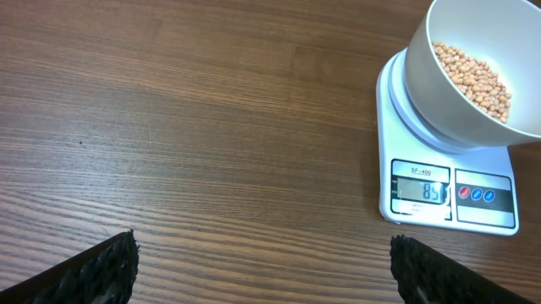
Operator: fingertips to the scale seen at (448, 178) under 14 centimetres?
Robot: No.
Operator: Am I, at my fingertips, closer than 20 centimetres to the white bowl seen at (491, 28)?
Robot: No.
